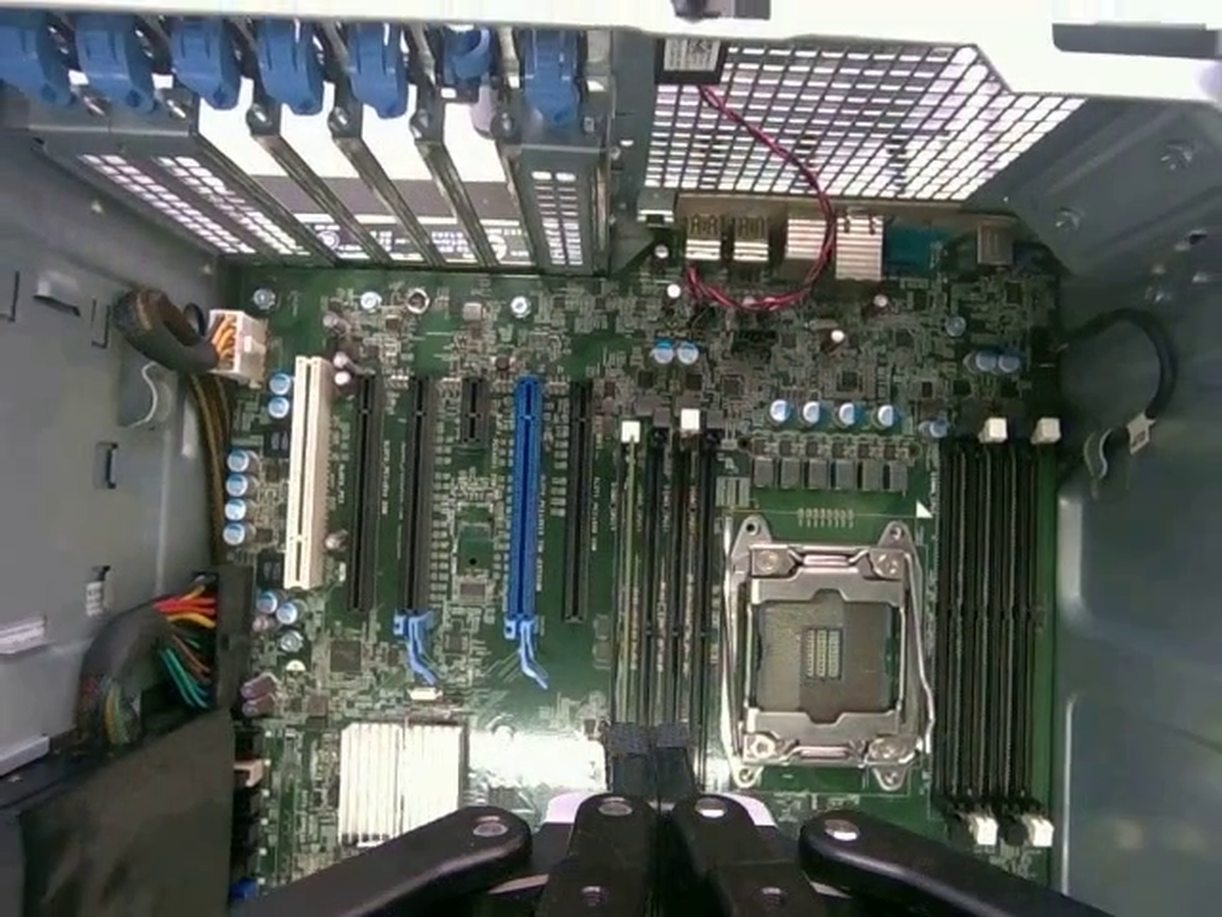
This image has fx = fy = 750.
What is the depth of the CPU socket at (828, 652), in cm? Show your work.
Physical size ≈ 8.3 cm
Opposite edges: (824, 764), (832, 545)
Size in pixels = √((832 − 824)² + (764 − 545)²) = 219 px
Depth = focal length × physical size / size in pixels = 750 × 8.3 / 219 = 28.4 cm
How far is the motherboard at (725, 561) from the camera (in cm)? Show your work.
Physical size ≈ 30.9 cm
Opposite edges: (253, 565), (1049, 559)
Size in pixels = √((1049 − 253)² + (565 − 559)²) = 796 px
Depth = focal length × physical size / size in pixels = 750 × 30.9 / 796 = 29.1 cm
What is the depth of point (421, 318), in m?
0.294
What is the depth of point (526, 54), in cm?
17.3
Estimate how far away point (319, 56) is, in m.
0.179
